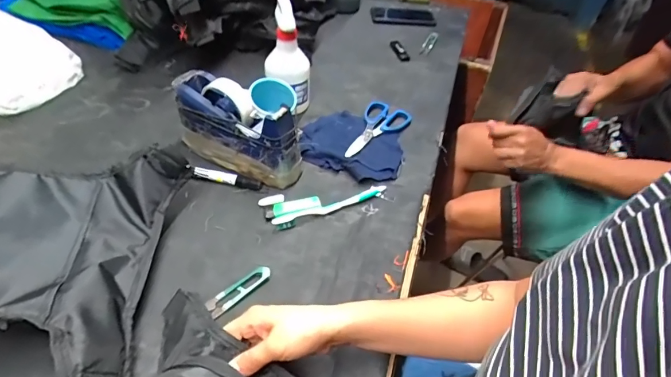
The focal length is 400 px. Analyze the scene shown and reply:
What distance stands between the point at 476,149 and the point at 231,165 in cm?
72.3

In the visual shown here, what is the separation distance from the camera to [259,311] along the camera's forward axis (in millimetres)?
396

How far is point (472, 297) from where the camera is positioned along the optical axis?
0.406 meters

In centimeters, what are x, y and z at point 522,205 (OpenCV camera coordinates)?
(40.1, 3.6, 85.9)

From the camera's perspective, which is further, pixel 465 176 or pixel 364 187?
pixel 465 176

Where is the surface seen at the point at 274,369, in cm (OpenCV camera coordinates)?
(-6.0, 18.0, 39.6)

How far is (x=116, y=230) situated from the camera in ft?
1.603

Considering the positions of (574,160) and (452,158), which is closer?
(574,160)

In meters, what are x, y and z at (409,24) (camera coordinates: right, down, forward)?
(0.190, -0.418, 1.021)

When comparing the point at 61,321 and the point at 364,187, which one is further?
the point at 364,187

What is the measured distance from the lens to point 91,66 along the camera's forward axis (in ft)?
2.558

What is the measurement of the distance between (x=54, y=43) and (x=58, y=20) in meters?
0.141

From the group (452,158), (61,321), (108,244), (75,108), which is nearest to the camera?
(61,321)

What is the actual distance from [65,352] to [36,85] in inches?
22.21

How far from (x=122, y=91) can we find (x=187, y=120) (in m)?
0.245

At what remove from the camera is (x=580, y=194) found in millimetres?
821

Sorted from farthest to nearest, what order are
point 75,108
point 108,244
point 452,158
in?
point 452,158
point 75,108
point 108,244

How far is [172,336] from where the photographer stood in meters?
0.413

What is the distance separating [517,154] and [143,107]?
27.25 inches

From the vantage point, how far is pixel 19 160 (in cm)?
62.2

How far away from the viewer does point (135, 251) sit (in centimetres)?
48.3

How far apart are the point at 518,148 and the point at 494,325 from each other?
1.480 feet

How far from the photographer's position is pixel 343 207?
58.6cm
